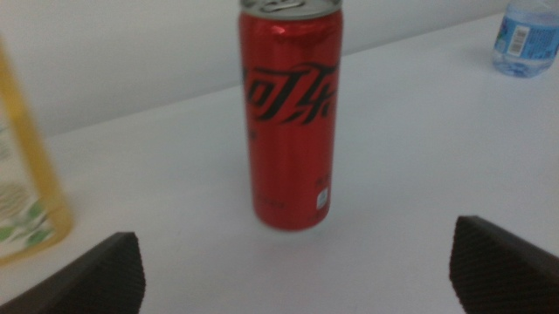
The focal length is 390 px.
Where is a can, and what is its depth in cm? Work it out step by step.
Location: (290, 122)
Edges: (246, 115), (334, 115)
Size in pixels = 334 − 246 = 88 px
True size ≈ 5.2 cm
Distance = focal length × true size ÷ size in pixels = 390 × 5.2 ÷ 88 = 23.0 cm
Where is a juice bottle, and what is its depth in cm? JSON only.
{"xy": [21, 192], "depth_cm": 24.2}
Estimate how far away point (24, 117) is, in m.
0.231
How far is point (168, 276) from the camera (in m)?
0.258
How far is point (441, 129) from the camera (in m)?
0.375
